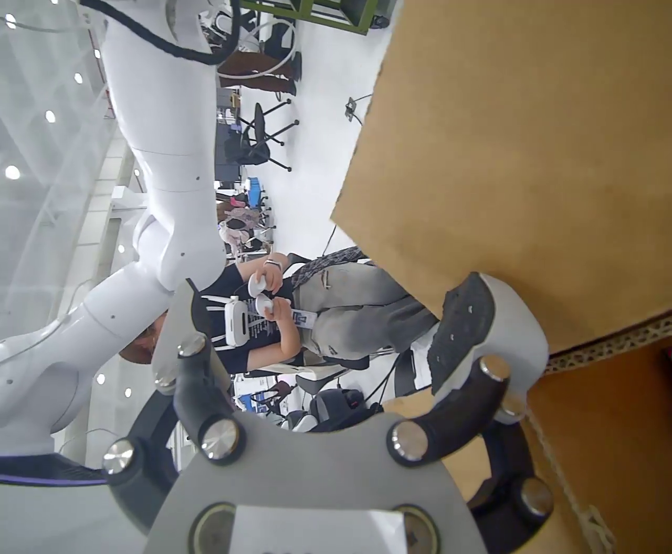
> Can you see whether point (539,220) or point (276,445) is farther from the camera?
Probably point (539,220).
> Can you see whether point (475,366) or point (84,275) is farther from the camera?
Probably point (84,275).
> Can you see whether point (96,200) or point (388,140) is farther from the camera?
Probably point (96,200).
> Could you work out the distance between point (475,366) and point (96,200)?
About 6.477 m apart.
> Using depth, how far is point (388,140) from point (276,445)?
About 0.130 m apart.
> depth of point (207,407)
It's 0.065 m away.
